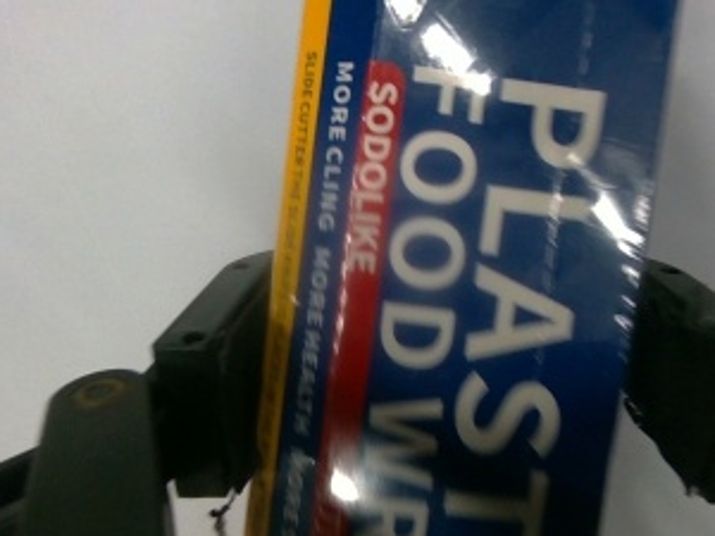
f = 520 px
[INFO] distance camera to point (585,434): 6.8 cm
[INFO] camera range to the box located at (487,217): 6.9 cm
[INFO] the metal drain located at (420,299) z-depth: not in the image
